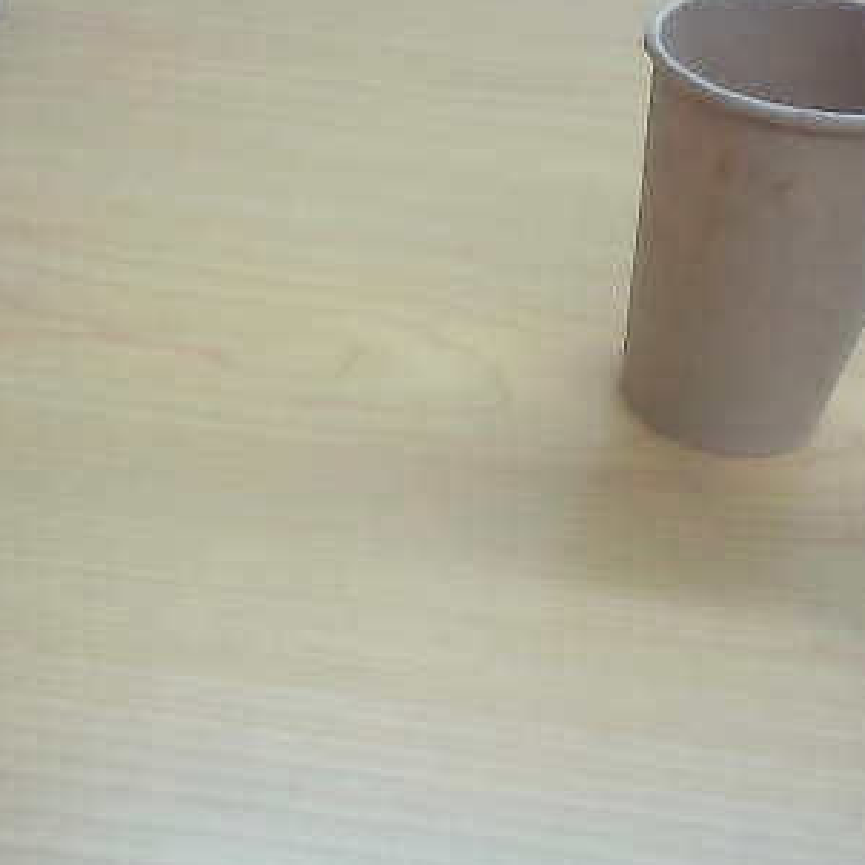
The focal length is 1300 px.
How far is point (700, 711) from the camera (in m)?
0.265
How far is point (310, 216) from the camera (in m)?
0.407
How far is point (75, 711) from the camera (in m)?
0.252
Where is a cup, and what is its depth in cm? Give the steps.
Pixel: (731, 310)
Endpoints: (638, 410), (847, 2)
Span in the image = sqrt((847 - 638)^2 + (410 - 2)^2) = 458 px
True span ≈ 10.8 cm
Depth = focal length * true span / span in the image = 1300 * 10.8 / 458 = 30.7 cm
